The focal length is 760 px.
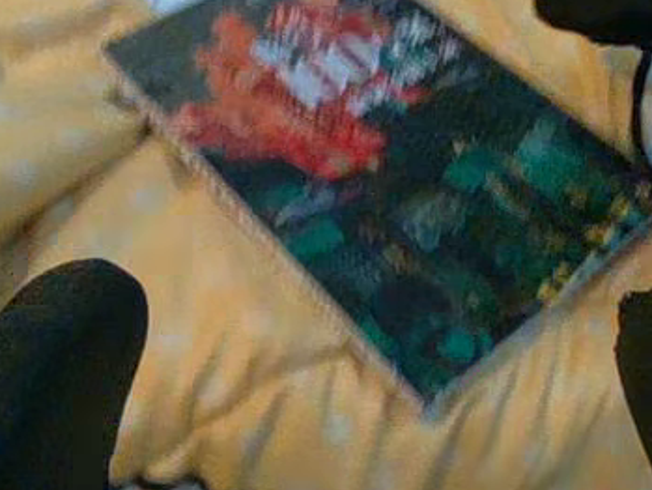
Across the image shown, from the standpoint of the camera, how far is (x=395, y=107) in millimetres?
314

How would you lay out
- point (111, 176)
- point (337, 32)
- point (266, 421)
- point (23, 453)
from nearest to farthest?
point (23, 453) < point (266, 421) < point (111, 176) < point (337, 32)

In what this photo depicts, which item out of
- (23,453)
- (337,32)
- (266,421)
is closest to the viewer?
(23,453)

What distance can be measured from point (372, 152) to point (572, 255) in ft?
0.277

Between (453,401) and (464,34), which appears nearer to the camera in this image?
(453,401)

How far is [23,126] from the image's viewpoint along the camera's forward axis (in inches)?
10.53

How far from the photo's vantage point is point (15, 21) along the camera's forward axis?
0.314m

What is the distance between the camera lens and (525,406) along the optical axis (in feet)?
0.844

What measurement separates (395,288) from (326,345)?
0.033m

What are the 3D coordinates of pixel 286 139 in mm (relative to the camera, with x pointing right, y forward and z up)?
(-16, 299, 41)

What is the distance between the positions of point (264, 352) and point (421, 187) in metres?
0.091

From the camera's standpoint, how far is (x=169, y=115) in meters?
0.299

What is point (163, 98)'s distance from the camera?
11.95 inches

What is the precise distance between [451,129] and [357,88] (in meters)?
0.043

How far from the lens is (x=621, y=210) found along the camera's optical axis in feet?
0.952

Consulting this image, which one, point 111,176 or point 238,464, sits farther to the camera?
point 111,176

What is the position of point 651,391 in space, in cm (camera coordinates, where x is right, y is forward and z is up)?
(4.0, 9.5, -1.8)

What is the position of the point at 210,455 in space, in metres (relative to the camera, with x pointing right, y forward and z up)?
(-0.038, 0.245, -0.068)

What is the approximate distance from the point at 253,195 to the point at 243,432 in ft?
0.284

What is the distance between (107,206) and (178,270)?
4.0 centimetres

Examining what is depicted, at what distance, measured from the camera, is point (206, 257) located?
10.46 inches

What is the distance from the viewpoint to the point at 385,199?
0.287 m

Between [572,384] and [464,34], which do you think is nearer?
[572,384]
